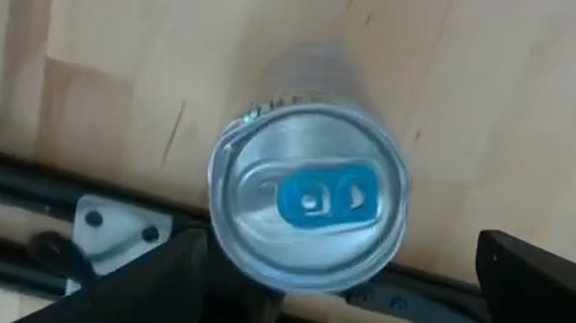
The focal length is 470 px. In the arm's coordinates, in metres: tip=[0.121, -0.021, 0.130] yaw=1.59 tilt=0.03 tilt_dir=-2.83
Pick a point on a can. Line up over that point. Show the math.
Can: at (307, 163)
Going straight down, the gripper lands at: (337, 228)
Gap right in the image: about -0.008 m
Gap up in the image: about 0.016 m
Image right, in the arm's axes = (cos(yaw), sin(yaw)) = (cos(1.59), sin(1.59)) = (-0.019, 1.000)
Image up, in the arm's axes = (-sin(yaw), cos(yaw)) = (-1.000, -0.019)
Move = gap right * image right + gap up * image up = -0.008 * (-0.019, 1.000) + 0.016 * (-1.000, -0.019) = (-0.016, -0.008) m
New position = tip + move = (0.121, -0.021) + (-0.016, -0.008) = (0.105, -0.029) m
Distance to move = sqrt((-0.016)^2 + (-0.008)^2) = 0.018 m
Lined up already (within 0.02 m)? 0.018 < 0.02, so yes
